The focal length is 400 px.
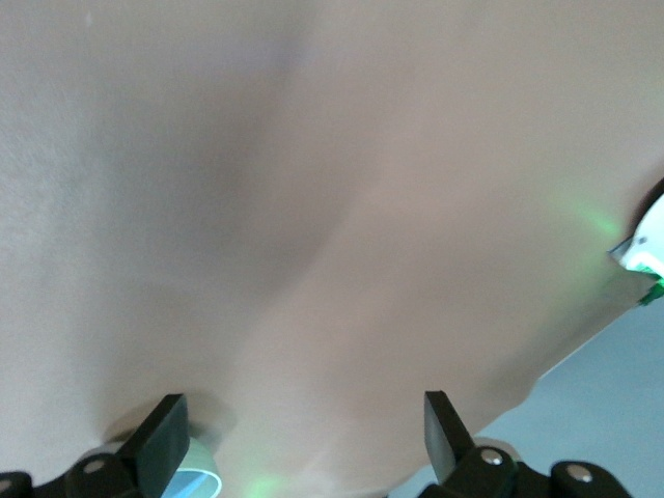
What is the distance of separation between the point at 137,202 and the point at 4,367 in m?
0.187

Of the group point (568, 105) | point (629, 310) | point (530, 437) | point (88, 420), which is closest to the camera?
point (568, 105)

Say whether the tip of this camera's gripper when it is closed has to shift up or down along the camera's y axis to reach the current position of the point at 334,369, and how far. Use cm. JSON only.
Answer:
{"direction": "down", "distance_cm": 7.5}

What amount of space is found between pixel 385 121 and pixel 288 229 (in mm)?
102

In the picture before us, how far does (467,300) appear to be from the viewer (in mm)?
436

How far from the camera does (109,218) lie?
24.8cm

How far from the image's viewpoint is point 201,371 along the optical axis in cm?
38.2

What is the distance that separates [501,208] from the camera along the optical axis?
1.148 ft

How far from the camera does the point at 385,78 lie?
0.239m

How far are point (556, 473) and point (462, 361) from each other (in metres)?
0.468

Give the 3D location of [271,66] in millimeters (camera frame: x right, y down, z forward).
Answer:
(-34, -99, 216)

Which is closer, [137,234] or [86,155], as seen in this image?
[86,155]

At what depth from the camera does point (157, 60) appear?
0.649ft

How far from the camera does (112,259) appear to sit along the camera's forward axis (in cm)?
26.8

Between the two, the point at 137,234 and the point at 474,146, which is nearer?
the point at 137,234

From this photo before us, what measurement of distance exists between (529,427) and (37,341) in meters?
0.750

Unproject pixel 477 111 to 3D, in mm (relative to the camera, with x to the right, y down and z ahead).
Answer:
(98, -95, 273)

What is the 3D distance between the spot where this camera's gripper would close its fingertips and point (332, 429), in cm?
44.3

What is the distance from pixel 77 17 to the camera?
178 millimetres

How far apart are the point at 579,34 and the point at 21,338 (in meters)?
0.437

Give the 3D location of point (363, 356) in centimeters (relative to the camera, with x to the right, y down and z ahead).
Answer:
(3.3, 11.9, 45.1)

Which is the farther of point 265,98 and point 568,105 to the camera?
point 568,105

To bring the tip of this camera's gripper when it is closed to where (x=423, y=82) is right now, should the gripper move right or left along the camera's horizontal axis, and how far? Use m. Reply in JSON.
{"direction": "right", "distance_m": 0.066}

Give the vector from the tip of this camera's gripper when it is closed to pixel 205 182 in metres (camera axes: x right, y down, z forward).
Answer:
(-0.069, -0.103, 0.086)

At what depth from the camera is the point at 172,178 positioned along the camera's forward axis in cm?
24.3

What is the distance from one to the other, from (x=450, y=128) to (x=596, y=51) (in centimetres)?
10.8

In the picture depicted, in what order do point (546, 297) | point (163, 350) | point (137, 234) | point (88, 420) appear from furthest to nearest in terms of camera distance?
point (546, 297), point (88, 420), point (163, 350), point (137, 234)
